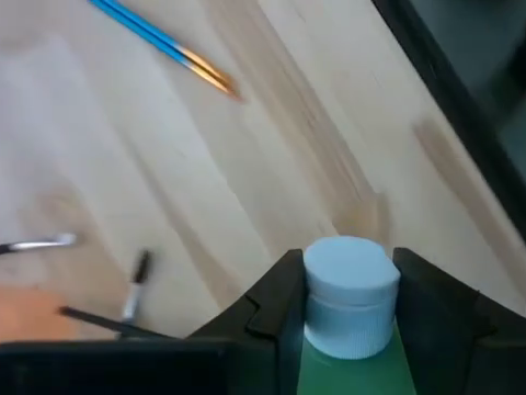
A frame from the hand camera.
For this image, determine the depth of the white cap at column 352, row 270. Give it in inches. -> 3.6 inches
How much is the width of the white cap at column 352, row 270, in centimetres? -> 2.2 centimetres
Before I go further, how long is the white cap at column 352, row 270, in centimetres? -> 3.2 centimetres
